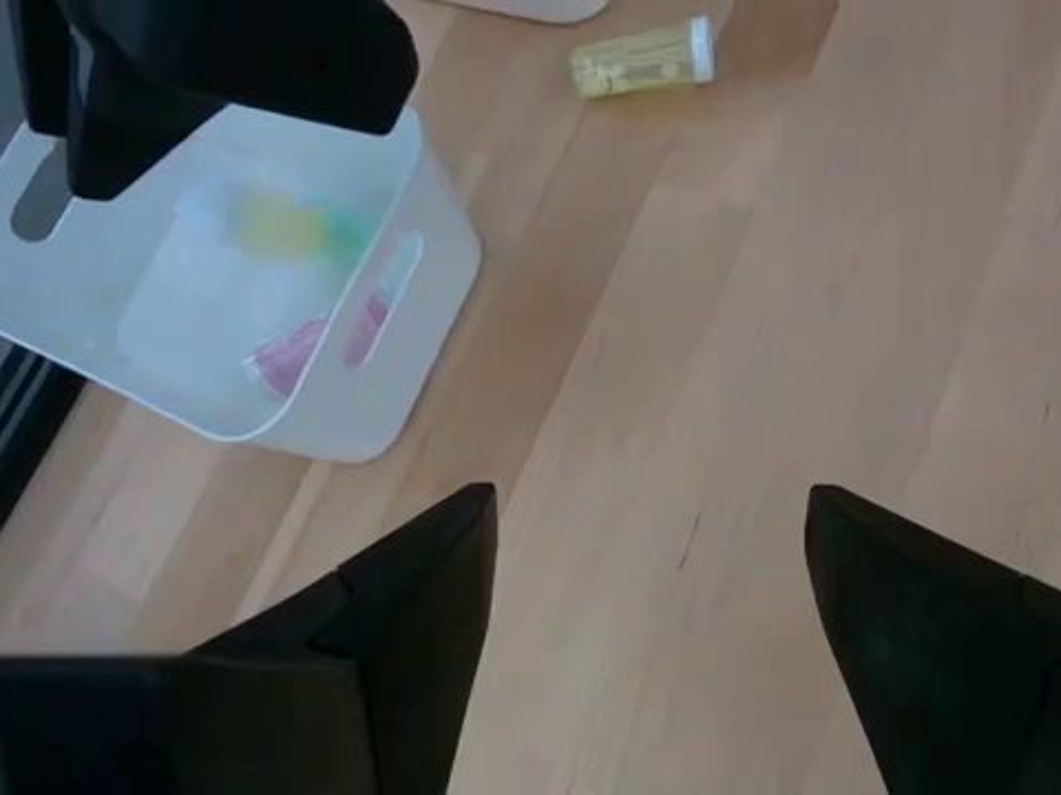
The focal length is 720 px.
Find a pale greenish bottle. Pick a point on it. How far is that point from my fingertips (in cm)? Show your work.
Where the fingertips would meet: pixel (649, 529), depth ≈ 11.0 cm
Pale greenish bottle: pixel (644, 60), depth ≈ 32.7 cm
Forward = object depth - fingertip depth = 32.7 - 11.0 = 21.7 cm
Right of the fingertips ≈ 1.8 cm
Down from the fingertips ≈ -17.7 cm
Distance = √(forward² + right² + down²) = √(21.7² + 1.8² + (-17.7)²) = 28.1 cm
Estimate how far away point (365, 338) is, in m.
0.265
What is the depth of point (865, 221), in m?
0.294
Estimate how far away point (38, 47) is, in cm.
21.3
